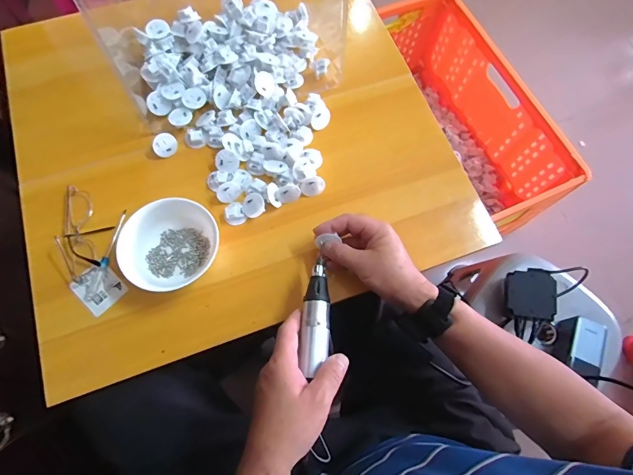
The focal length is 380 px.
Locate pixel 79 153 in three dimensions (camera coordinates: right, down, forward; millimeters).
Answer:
(-326, -116, 523)

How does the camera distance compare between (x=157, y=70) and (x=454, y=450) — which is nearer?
(x=454, y=450)

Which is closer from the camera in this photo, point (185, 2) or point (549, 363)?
point (549, 363)

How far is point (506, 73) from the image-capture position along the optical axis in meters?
0.873

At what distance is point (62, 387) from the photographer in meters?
0.429

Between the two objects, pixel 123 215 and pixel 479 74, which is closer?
pixel 123 215

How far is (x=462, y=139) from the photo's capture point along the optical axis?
1045 millimetres

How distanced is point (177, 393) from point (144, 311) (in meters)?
0.109

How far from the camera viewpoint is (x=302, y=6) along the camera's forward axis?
1.938 ft

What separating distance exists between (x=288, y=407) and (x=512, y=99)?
0.871 metres

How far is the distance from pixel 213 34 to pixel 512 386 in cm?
58.9

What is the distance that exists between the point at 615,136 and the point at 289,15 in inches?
52.43

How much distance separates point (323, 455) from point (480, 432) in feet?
0.759

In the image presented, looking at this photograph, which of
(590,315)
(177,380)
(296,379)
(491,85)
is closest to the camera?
(296,379)

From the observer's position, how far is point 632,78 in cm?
132.2

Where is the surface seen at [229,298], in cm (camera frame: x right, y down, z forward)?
(-10.7, 7.5, 46.9)

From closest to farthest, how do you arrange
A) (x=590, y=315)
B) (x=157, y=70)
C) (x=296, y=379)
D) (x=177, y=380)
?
(x=296, y=379) < (x=177, y=380) < (x=157, y=70) < (x=590, y=315)

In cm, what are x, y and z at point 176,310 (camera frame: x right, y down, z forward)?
(-17.2, 8.9, 46.6)

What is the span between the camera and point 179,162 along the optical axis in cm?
54.5

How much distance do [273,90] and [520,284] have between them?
51.0 cm

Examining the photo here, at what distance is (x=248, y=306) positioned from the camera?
468mm

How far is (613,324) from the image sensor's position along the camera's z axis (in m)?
0.695

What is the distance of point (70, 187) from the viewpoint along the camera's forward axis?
1.645ft
